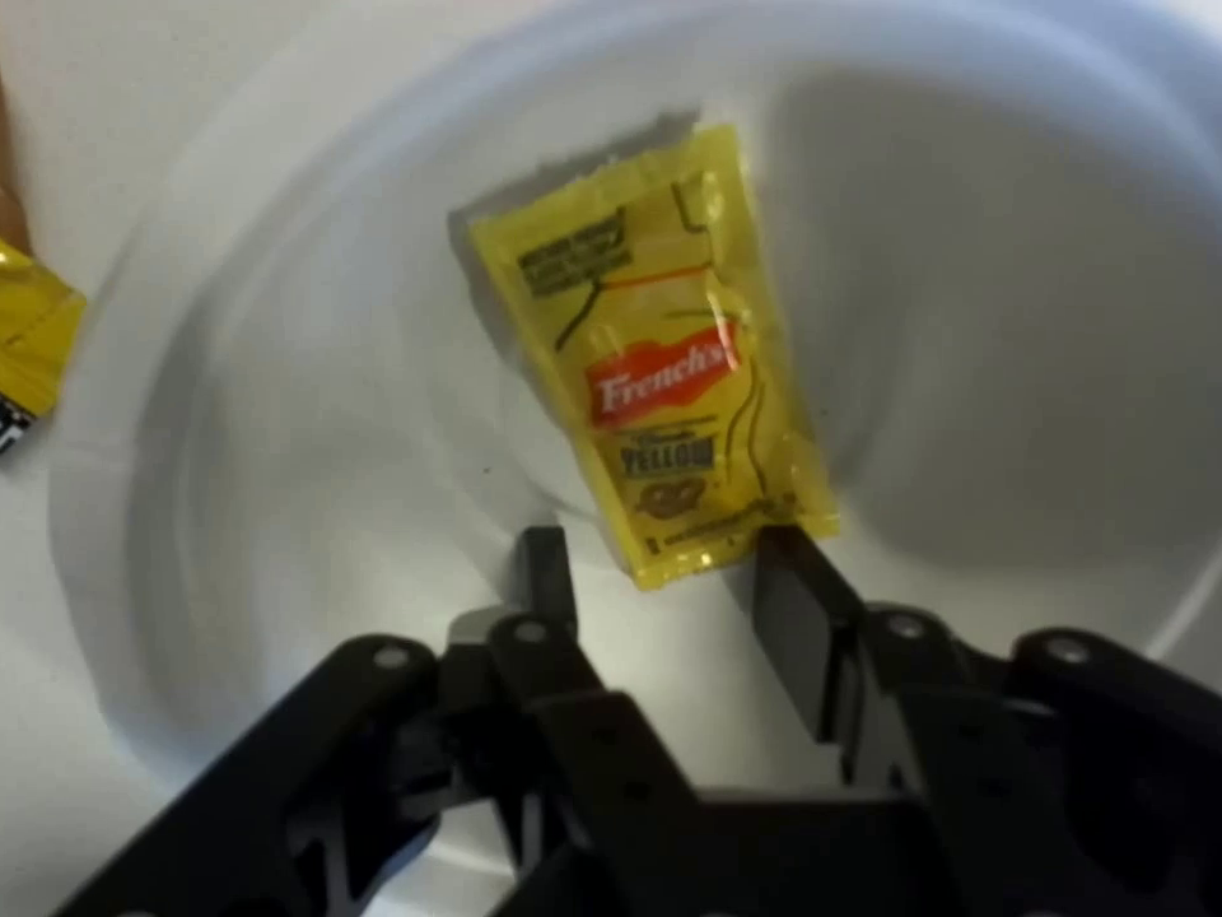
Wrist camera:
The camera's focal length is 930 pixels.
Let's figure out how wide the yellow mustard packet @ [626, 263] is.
about 4.0 cm
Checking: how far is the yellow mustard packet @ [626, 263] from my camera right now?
about 14.3 cm
